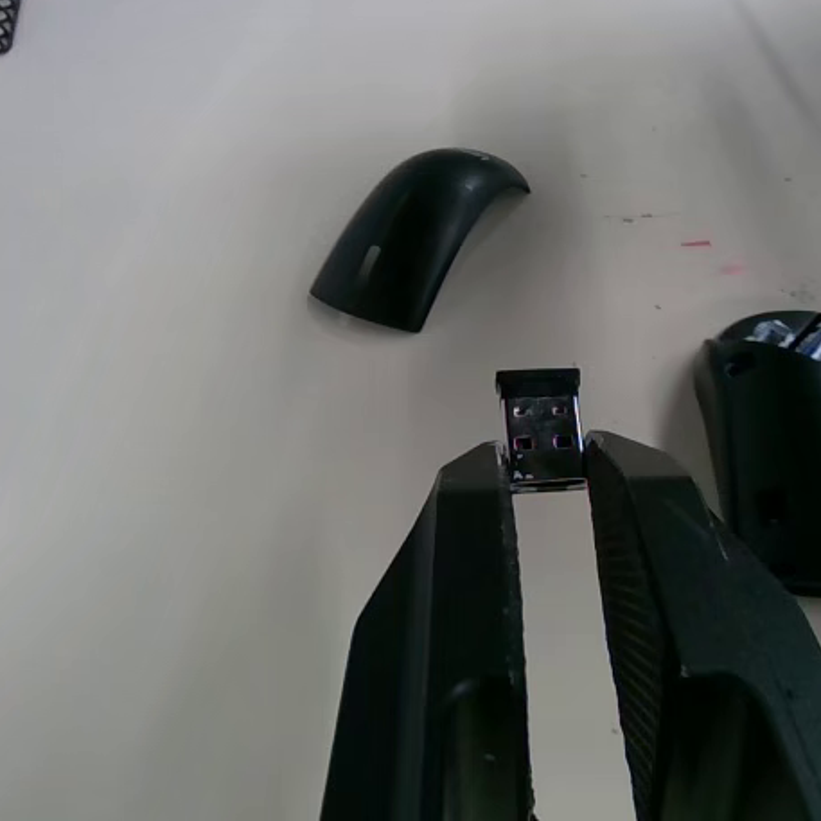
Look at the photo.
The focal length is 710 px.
The mouse cover located at column 412, row 236 appears at a camera distance of 286 millimeters.
Measured in 3D, the distance from the mouse cover located at column 412, row 236 to the receiver located at column 539, row 428 is 193 millimeters.
In the real world, the longest dimension of the receiver located at column 539, row 428 is about 19 millimeters.
The receiver located at column 539, row 428 is roughly 11 millimeters across.
The camera sees the receiver located at column 539, row 428 at a depth of 109 millimeters.
